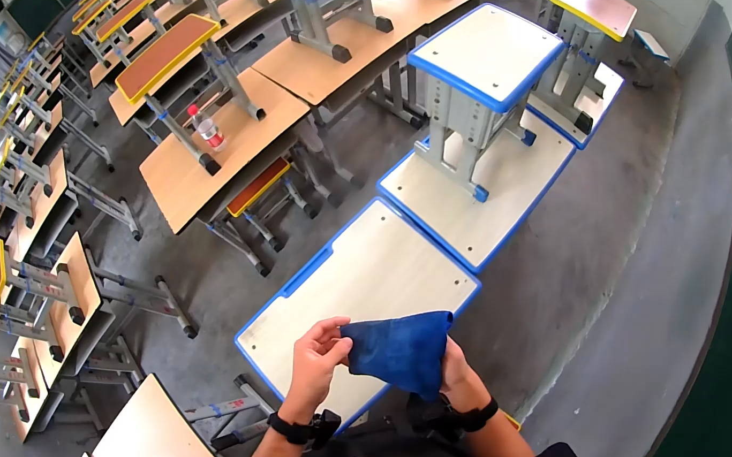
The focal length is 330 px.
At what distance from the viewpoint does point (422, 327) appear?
1.290 ft

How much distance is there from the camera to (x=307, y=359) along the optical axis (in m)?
0.431

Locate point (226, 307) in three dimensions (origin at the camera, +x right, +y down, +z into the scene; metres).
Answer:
(-0.749, 0.421, 1.617)

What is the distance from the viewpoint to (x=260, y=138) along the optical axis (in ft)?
3.590

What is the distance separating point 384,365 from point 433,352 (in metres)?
0.072

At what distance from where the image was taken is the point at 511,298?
1.521m

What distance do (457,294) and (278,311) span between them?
476 mm

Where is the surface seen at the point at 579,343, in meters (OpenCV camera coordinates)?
(1.067, 0.569, 1.314)

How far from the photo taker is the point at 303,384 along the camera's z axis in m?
0.413

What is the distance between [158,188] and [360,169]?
104.2cm

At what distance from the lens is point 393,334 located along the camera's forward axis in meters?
0.426

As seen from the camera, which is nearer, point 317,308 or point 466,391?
point 466,391

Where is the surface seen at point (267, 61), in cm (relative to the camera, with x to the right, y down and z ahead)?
(-41.9, -71.8, 123.6)

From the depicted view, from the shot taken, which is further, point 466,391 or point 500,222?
point 500,222

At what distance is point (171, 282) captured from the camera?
1.729 metres

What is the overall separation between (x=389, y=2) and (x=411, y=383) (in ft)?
5.359

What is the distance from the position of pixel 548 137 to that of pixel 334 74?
2.664 ft

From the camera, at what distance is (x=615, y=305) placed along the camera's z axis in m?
1.242

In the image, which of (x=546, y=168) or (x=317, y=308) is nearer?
(x=317, y=308)

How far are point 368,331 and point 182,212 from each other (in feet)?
2.896

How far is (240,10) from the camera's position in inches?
55.62
